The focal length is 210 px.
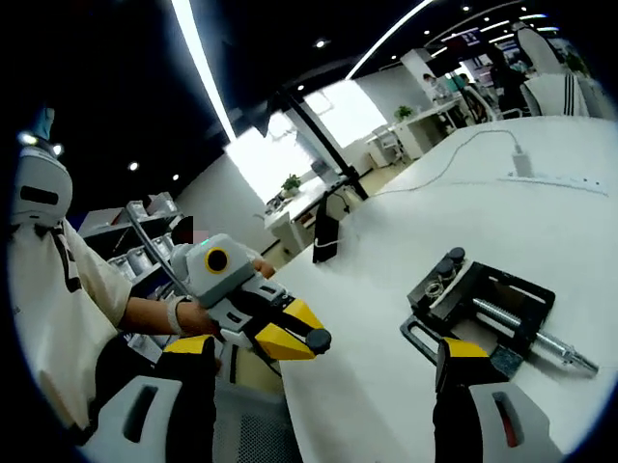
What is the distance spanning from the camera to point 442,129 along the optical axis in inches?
119.43

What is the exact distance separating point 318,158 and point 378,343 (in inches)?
28.33

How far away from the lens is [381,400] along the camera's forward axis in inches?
6.37

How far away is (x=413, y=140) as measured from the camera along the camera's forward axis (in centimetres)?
306.7

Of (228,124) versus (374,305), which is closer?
(374,305)

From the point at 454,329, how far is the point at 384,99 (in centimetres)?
561.3

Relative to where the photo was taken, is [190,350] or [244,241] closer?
[190,350]

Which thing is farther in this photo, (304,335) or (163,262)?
(163,262)

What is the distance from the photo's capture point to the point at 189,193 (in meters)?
3.791

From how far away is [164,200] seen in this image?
207.8 centimetres

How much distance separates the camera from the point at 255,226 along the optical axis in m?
4.279

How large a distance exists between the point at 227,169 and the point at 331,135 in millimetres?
2423

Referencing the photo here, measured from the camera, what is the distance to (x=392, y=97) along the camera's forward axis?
4.032 metres

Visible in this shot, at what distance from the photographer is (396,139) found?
3.572m

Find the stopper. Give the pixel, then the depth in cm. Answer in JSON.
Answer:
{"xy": [319, 340], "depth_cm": 13.2}

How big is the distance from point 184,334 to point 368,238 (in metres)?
0.434

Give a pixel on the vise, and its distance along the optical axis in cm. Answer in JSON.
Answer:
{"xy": [483, 302], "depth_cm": 14.2}

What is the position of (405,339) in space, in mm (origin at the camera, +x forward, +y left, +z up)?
(213, -102, -113)

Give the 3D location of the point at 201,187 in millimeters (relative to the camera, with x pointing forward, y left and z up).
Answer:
(3815, 2593, 1263)
